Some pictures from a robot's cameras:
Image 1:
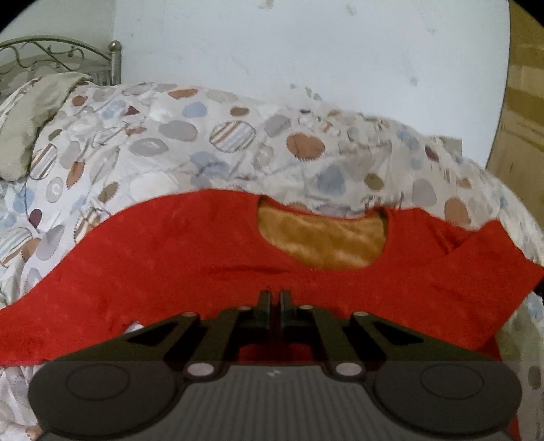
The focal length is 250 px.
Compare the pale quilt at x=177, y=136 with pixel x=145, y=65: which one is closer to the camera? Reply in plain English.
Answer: It's the pale quilt at x=177, y=136.
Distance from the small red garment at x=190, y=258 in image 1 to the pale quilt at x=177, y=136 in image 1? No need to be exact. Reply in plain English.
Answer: Approximately 254 mm.
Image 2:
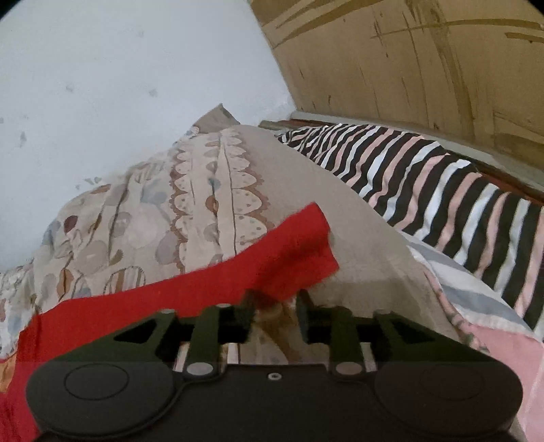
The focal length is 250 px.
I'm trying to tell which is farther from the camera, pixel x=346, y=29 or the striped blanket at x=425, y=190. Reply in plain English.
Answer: The more distant is pixel x=346, y=29.
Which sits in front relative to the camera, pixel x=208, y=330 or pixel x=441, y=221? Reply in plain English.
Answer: Pixel x=208, y=330 is closest.
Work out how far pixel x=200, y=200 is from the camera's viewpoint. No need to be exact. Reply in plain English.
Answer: Looks like 340 mm.
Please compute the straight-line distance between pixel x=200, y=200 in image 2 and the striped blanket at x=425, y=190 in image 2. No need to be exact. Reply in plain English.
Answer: About 292 mm.
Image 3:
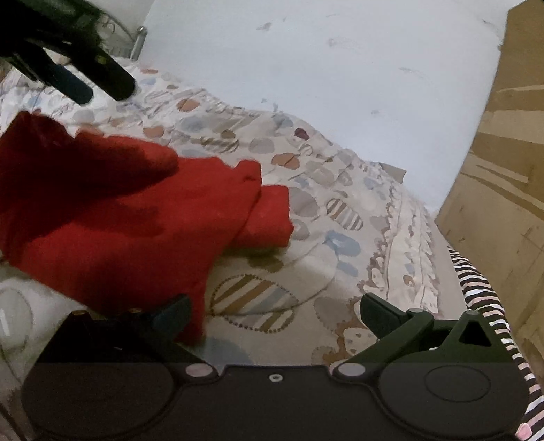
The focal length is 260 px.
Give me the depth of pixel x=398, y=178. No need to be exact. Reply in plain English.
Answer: Roughly 1143 mm.
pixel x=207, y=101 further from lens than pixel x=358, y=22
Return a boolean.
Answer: false
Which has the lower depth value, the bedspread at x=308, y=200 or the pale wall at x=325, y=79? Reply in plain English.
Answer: The bedspread is nearer.
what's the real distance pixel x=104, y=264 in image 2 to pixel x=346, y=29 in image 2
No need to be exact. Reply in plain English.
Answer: They're about 804 mm apart.
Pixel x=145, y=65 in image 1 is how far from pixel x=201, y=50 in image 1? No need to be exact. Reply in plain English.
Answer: Just about 380 mm.
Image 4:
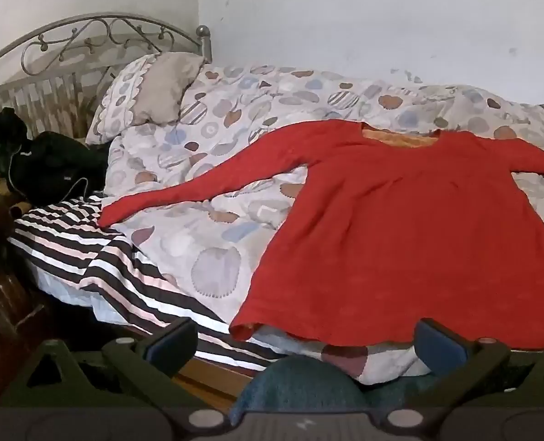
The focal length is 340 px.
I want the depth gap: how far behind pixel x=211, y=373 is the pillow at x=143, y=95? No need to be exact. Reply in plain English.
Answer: Around 467 mm, I think.
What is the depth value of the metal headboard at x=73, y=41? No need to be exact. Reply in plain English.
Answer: The depth is 1112 mm.
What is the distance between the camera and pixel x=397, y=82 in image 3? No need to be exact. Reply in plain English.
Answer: 1182 mm or so.
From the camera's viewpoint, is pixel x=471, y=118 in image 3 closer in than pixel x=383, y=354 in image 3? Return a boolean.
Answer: false
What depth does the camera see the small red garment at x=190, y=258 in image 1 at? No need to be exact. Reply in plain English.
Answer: Approximately 232 mm.
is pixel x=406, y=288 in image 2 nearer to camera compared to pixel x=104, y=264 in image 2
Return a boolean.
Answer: true
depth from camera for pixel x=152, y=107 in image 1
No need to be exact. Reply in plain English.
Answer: Roughly 426 mm.
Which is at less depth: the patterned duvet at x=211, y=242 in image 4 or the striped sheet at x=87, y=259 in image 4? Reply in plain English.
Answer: The patterned duvet, it seems.
